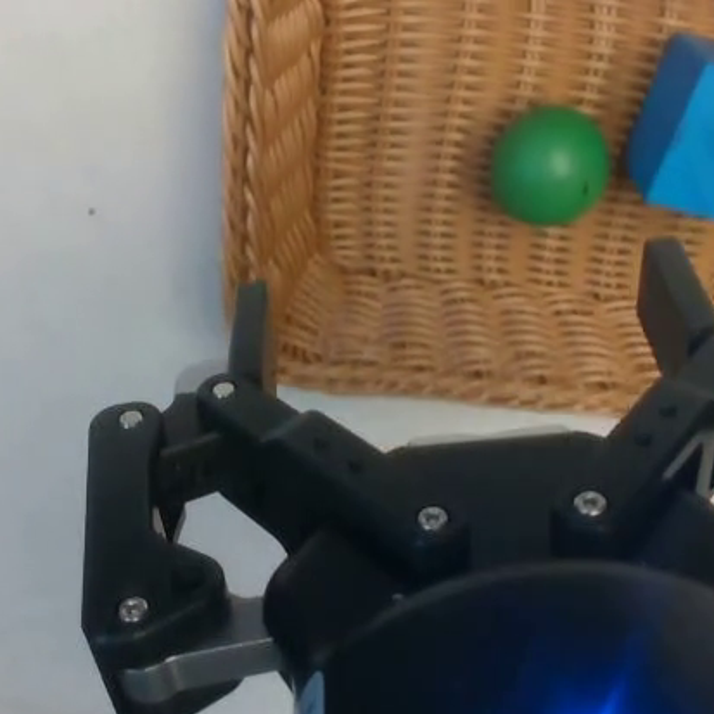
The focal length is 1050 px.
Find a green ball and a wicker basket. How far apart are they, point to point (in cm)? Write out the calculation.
Green ball: at (550, 165), depth: about 38.3 cm
Wicker basket: at (369, 108), depth: about 40.8 cm
Gap across the image: about 7.1 cm
Depth gap = 40.8 - 38.3 = 2.5 cm
Straight-line distance = sqrt(gap across the image^2 + depth gap^2) = sqrt(7.1^2 + 2.5^2) = 7.5 cm
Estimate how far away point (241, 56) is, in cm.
34.8
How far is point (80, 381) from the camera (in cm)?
50.1
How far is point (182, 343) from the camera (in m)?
0.486
